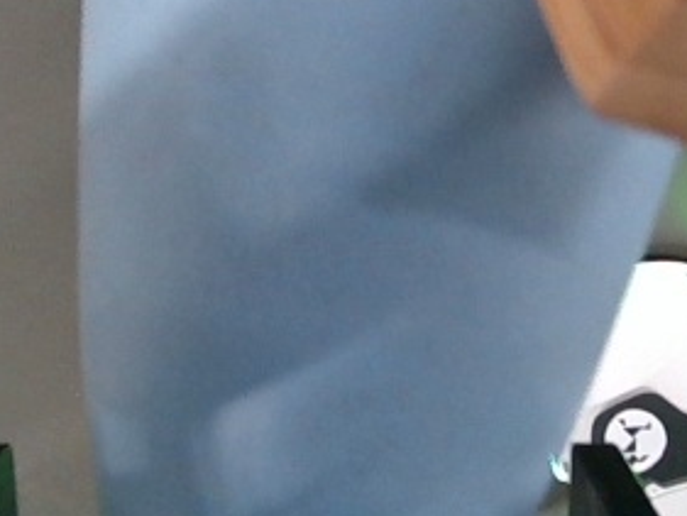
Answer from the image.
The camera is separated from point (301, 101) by 91 mm.
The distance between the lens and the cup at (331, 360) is 107 mm.
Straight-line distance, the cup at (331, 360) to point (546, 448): 37 mm.
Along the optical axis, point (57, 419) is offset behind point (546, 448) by 573 mm.
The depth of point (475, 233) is 98 mm.
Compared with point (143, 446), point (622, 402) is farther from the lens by 439 mm.
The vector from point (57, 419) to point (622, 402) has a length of 395 mm.
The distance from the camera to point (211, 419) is 117 mm.
